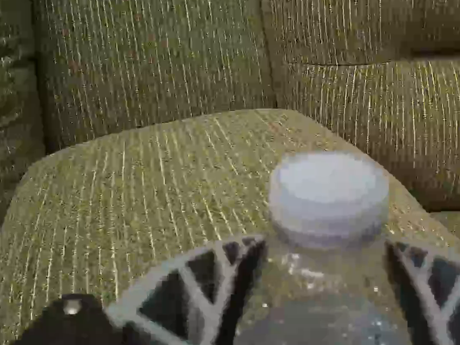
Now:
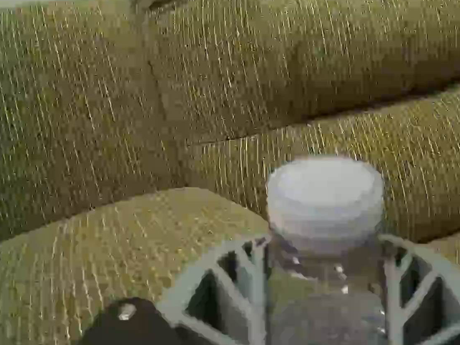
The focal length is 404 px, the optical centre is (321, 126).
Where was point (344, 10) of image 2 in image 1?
out of view
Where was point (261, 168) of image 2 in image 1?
[366, 101]
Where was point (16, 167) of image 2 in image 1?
[102, 57]
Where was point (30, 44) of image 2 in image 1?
out of view
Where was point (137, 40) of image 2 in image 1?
out of view
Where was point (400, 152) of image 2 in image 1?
out of view
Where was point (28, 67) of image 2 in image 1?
out of view
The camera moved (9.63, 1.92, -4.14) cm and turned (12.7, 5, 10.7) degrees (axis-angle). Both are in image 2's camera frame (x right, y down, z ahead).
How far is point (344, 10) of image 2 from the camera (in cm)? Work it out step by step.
In image 1: out of view, so can't triangulate
Depth by eye ≈ 58.7 cm
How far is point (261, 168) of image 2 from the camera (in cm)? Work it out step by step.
In image 1: (366, 101)
Lens distortion: small
With the camera's turn undone = (366, 101) rotated by (-12.7, -5, -10.7) degrees = (334, 186)
Parallax in x = 334 − 261 = 73 px
Pixels from centre = 334 − 321 = 13 px
Depth = (focal length × move right − pixels from centre × move ahead) / parallax = (404 × 9.63 − 13 × (-4.14)) / 73 = (3890.52 − (-53.82)) / 73 = 3944.34 / 73 = 54.0 cm
